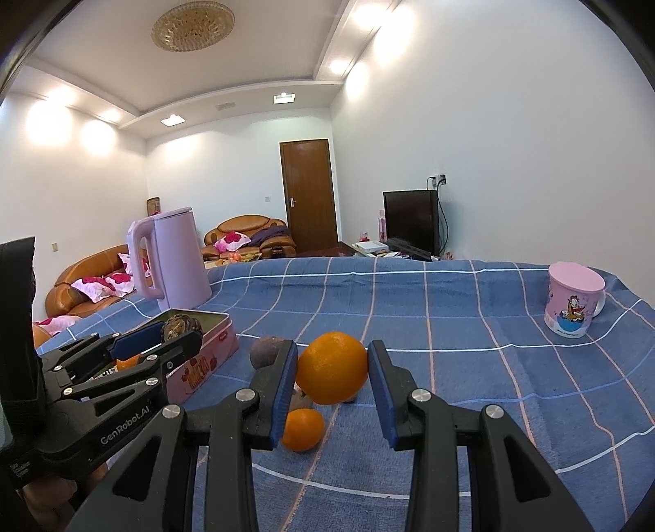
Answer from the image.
Please tell me the depth of the surface at (455, 123) as seen from the camera.
About 1.20 meters from the camera.

depth of the surface at (409, 179) relative to the dark round fruit at (264, 352), how much more
Looks like 1.69 meters.

Estimate how far from the lens the small loose orange at (302, 429) is.
Approximately 0.16 meters.

Which one's further back, the surface at (131, 183) or the surface at (367, 337)?
I'd go with the surface at (131, 183).

Report the point-to-point distance between the dark round fruit at (264, 352) and the small loose orange at (302, 429).
approx 0.10 meters

How much distance separates the camera from the surface at (380, 154)?
About 2.36 meters.

Taking depth into account, what's the distance between the surface at (409, 179) and the surface at (380, 154)?
0.65 meters

